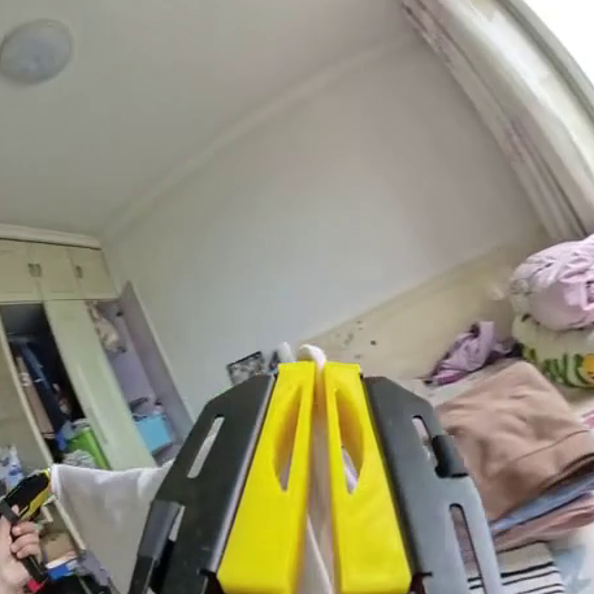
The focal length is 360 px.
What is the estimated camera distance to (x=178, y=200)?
150.89 inches

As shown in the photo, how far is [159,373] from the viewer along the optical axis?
3771 millimetres

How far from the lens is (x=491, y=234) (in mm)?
2754

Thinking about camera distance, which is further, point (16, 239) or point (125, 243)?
point (125, 243)

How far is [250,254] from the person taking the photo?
11.631 ft

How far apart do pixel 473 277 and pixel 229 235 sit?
2304 mm

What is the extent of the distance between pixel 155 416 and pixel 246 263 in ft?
6.241

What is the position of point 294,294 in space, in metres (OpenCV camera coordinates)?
(-0.024, -0.027, 3.386)

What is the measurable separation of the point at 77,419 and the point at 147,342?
117.3 centimetres

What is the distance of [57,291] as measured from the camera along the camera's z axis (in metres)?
3.169

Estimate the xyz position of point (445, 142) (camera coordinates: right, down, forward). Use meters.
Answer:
(1.237, -1.369, 2.888)

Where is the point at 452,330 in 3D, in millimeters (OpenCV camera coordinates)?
(1287, 246, 2834)

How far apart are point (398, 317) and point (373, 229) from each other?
79.1 cm

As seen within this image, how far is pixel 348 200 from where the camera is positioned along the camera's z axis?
3.210 m

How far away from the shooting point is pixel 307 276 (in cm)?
334.2

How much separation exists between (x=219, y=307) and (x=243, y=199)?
3.596ft

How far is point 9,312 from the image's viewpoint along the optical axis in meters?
2.681

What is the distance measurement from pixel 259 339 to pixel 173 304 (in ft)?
3.506

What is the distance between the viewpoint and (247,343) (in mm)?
3520
